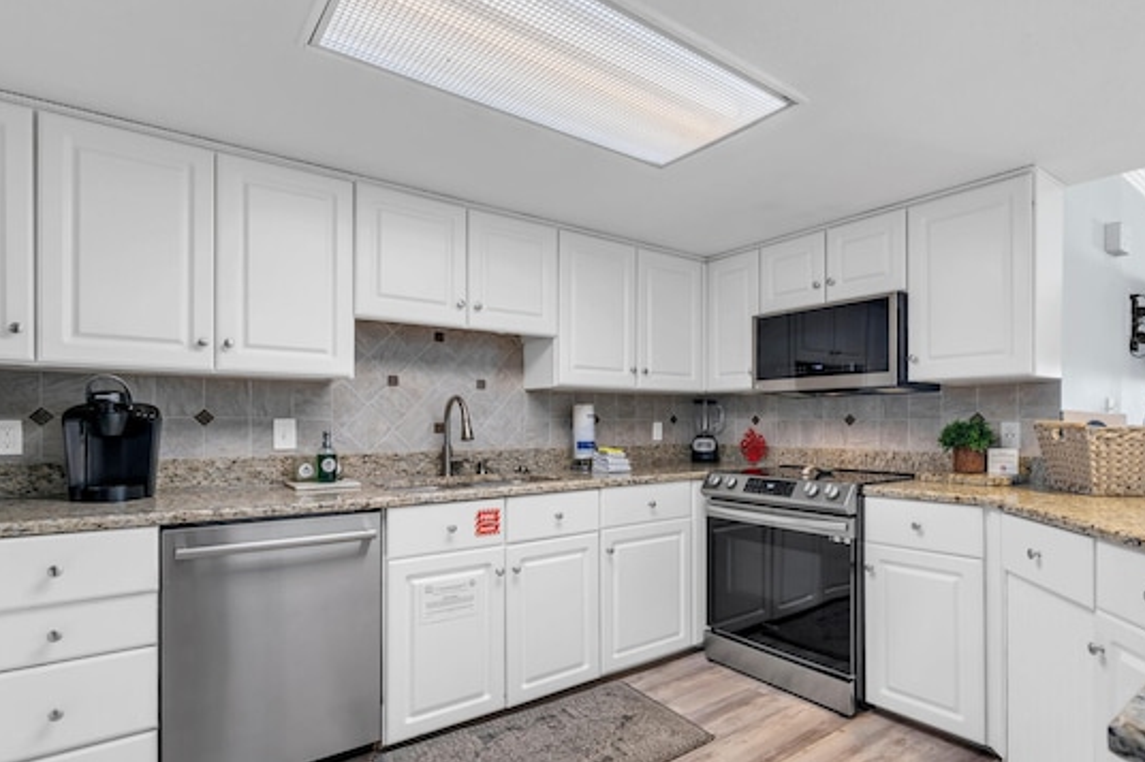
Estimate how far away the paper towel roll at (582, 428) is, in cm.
336.5
